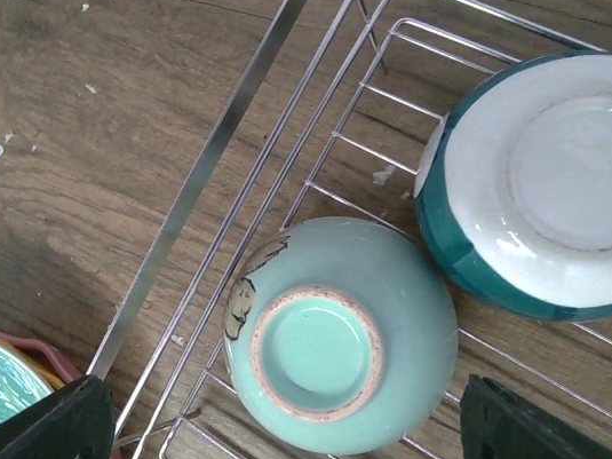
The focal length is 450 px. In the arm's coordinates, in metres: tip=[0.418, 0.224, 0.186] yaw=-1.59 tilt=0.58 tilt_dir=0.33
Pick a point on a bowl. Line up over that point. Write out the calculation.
Bowl: pixel (341, 322)
Spot straight below the gripper: (330, 351)
Offset right in the picture ≈ 0.005 m
Offset up in the picture ≈ 0.011 m
Picture right, in the arm's axes = (cos(yaw), sin(yaw)) = (cos(-1.59), sin(-1.59)) = (-0.019, -1.000)
Picture up, in the arm's axes = (-sin(yaw), cos(yaw)) = (1.000, -0.019)
Move = offset right × picture right + offset up × picture up = 0.005 × (-0.019, -1.000) + 0.011 × (1.000, -0.019) = (0.011, -0.005) m
Goal = tip + move = (0.418, 0.224) + (0.011, -0.005) = (0.429, 0.219) m
Length of the move = √(0.011² + (-0.005)²) = 0.012 m
Lined up before moving (within 0.02 m)? 0.012 < 0.02, so yes
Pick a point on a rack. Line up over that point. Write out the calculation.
Rack: pixel (427, 42)
Spot straight below the gripper: (330, 351)
Offset right in the picture ≈ 0.048 m
Offset up in the picture ≈ 0.165 m
Picture right, in the arm's axes = (cos(yaw), sin(yaw)) = (cos(-1.59), sin(-1.59)) = (-0.019, -1.000)
Picture up, in the arm's axes = (-sin(yaw), cos(yaw)) = (1.000, -0.019)
Move = offset right × picture right + offset up × picture up = 0.048 × (-0.019, -1.000) + 0.165 × (1.000, -0.019) = (0.164, -0.051) m
Goal = tip + move = (0.418, 0.224) + (0.164, -0.051) = (0.582, 0.173) m
Length of the move = √(0.164² + (-0.051)²) = 0.172 m
Lined up before moving (within 0.02 m)? 0.172 ≥ 0.02, so no
